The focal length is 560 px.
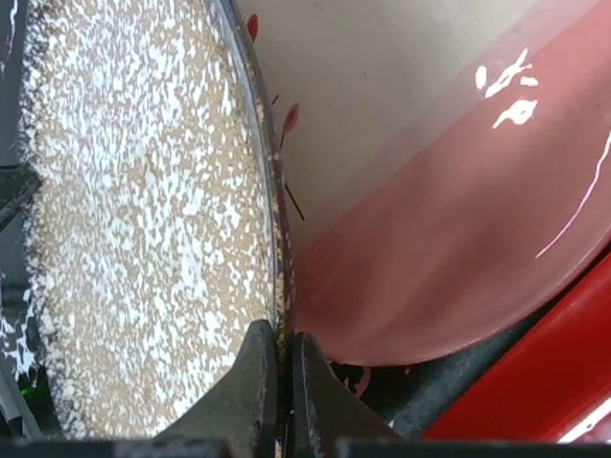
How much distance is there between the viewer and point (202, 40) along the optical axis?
16.1cm

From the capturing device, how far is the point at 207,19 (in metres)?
0.154

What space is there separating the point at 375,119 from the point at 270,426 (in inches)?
4.86

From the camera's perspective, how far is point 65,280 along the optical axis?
0.969 feet

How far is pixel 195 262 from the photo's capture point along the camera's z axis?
184 mm

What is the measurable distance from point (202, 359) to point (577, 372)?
0.126 metres

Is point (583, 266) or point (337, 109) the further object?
point (337, 109)

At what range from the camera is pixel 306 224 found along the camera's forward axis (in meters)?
0.209

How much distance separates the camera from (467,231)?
0.547 ft

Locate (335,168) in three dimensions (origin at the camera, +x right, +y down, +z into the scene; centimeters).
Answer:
(1.1, -2.1, 19.6)

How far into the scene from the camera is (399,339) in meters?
0.180

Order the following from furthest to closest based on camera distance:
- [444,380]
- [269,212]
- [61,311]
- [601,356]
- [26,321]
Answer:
[26,321], [61,311], [444,380], [269,212], [601,356]

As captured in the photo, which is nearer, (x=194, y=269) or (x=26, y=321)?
(x=194, y=269)

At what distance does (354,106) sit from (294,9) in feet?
0.143

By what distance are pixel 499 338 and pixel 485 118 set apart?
69mm

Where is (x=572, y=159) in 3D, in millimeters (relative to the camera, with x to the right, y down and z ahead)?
(70, -18, 147)

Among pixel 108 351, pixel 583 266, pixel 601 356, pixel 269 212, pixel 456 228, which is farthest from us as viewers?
pixel 108 351

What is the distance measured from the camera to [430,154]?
0.172 m

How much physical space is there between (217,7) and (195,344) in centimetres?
10.8

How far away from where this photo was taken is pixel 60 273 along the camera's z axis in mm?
302

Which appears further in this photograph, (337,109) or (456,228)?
(337,109)

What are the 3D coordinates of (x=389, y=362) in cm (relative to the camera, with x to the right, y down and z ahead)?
(2.8, 4.5, 18.4)

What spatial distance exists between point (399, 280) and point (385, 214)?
2.2 centimetres
